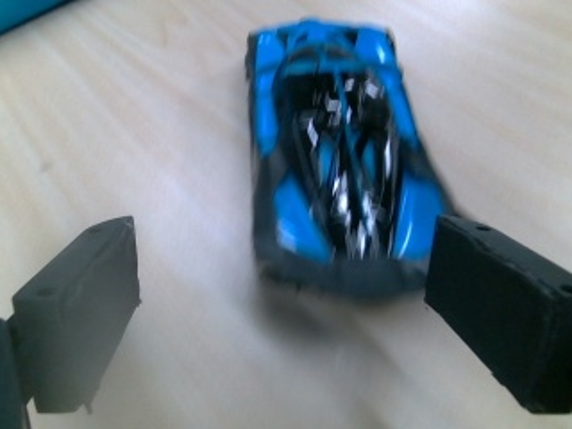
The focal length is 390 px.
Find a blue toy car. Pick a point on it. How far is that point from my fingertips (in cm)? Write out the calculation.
Where the fingertips would meet: at (278, 243), depth ≈ 11.2 cm
Blue toy car: at (353, 199), depth ≈ 12.3 cm
Forward = object depth − fingertip depth = 12.3 − 11.2 = 1.1 cm
Right of the fingertips ≈ 2.5 cm
Down from the fingertips ≈ -1.3 cm
Distance = √(forward² + right² + down²) = √(1.1² + 2.5² + (-1.3)²) = 3.0 cm
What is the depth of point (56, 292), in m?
0.063
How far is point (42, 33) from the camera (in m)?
0.223
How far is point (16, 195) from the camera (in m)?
0.165
